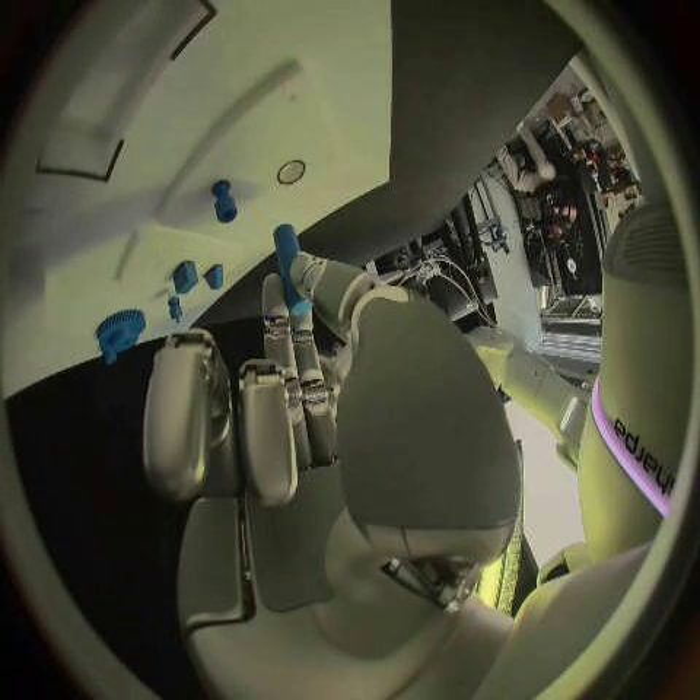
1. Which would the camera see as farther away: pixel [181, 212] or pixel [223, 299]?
Pixel [223, 299].
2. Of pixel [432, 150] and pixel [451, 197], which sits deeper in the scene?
Pixel [451, 197].
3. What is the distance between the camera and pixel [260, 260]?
About 24 cm.
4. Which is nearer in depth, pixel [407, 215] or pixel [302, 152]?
Pixel [302, 152].
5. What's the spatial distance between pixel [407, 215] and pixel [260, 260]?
About 28 cm.
